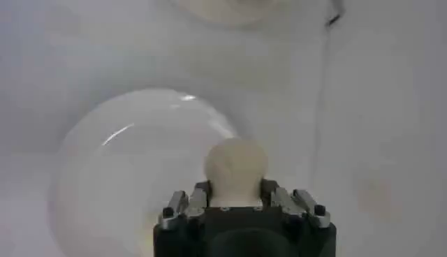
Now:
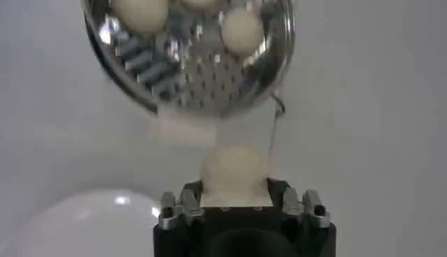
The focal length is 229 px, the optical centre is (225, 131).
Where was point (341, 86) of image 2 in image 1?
out of view
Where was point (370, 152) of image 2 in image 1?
out of view
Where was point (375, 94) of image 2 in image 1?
out of view
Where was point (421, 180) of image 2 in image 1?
out of view
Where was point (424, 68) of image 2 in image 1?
out of view
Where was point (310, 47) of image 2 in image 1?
out of view
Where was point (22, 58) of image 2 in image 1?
out of view
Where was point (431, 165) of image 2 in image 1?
out of view
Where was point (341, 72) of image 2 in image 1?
out of view
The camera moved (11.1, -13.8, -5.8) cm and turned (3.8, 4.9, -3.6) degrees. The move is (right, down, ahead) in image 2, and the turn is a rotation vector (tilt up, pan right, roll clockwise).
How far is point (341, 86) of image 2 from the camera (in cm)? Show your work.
In image 1: out of view, so can't triangulate
Depth by eye ≈ 61.6 cm
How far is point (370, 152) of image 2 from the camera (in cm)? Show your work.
In image 1: out of view, so can't triangulate
Depth by eye ≈ 63.8 cm
